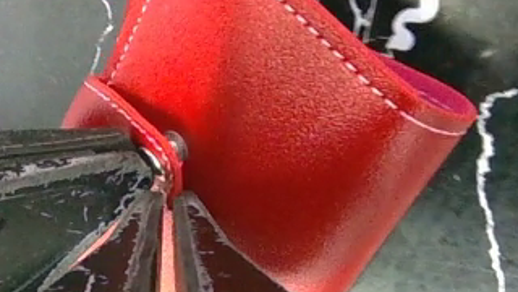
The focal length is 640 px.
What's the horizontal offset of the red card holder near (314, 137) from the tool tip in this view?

1.1 in to the right.

